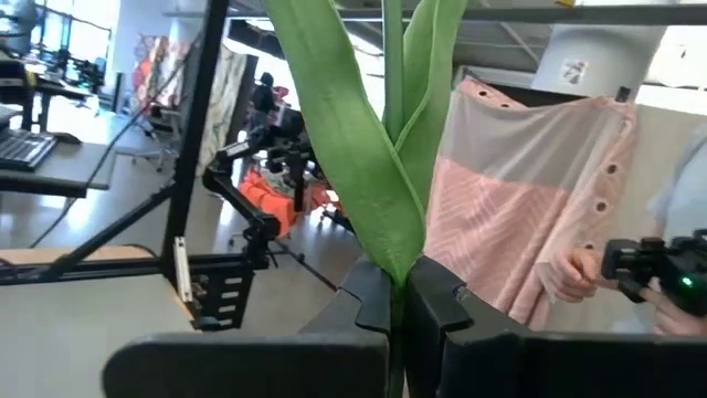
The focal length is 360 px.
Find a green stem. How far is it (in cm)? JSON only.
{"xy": [393, 115], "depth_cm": 9.4}
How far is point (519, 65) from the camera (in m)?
5.605
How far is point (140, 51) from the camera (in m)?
5.085
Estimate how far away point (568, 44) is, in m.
2.556
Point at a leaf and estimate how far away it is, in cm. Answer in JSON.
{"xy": [351, 144], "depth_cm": 8.9}
